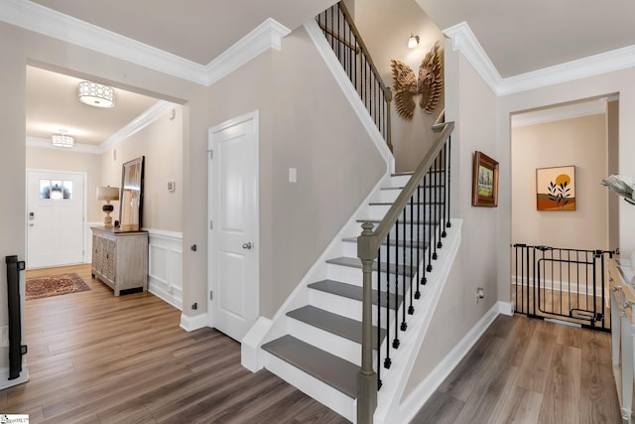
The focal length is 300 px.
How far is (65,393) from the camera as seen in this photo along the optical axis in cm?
205

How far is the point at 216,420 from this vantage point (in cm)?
180

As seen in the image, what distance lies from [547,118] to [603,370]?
3.77 metres

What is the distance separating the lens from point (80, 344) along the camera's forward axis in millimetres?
2795

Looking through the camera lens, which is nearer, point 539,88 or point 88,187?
point 539,88

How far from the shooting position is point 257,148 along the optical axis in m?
2.55

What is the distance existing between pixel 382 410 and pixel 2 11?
3477 mm

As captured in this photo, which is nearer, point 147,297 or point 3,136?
point 3,136

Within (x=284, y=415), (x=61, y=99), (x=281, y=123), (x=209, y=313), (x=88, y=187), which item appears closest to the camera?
(x=284, y=415)

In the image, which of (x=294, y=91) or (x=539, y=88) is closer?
(x=294, y=91)

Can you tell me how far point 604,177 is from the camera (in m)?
4.19

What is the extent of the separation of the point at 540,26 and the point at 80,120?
6357 mm

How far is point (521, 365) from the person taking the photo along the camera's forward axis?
240 centimetres

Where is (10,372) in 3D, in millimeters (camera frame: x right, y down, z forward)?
(-2121, 1110, 2096)

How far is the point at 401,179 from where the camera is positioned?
3.63 meters

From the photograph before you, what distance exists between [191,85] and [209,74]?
22 cm

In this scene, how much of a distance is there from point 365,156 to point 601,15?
7.07 ft

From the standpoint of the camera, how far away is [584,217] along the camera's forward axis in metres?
4.42

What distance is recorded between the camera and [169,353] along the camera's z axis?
2613mm

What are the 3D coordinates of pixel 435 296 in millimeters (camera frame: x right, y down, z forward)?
(805, 578, 2078)

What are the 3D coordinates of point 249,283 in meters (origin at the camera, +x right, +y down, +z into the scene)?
(-0.59, 0.62, 2.65)

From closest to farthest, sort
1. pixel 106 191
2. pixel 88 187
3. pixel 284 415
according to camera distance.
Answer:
pixel 284 415 → pixel 106 191 → pixel 88 187

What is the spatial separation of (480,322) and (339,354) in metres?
1.67
